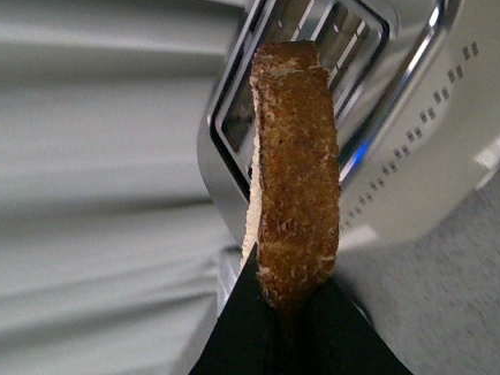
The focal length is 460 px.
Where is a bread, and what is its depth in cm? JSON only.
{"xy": [295, 190], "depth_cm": 7.9}
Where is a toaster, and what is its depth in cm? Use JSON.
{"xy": [449, 32], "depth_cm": 21.2}
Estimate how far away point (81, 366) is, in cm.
66.3
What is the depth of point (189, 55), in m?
0.428
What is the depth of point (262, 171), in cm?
8.2
